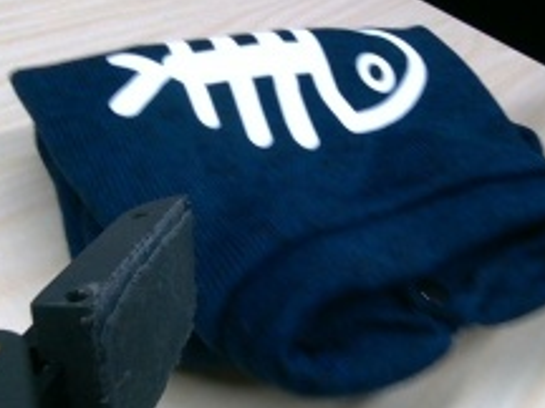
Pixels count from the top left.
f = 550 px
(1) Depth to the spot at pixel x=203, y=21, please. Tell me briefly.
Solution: Its depth is about 13.9 inches.
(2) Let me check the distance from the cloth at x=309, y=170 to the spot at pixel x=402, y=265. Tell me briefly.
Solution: It's about 2.2 inches.
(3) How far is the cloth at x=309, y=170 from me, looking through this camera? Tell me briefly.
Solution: The cloth at x=309, y=170 sits about 8.3 inches away.
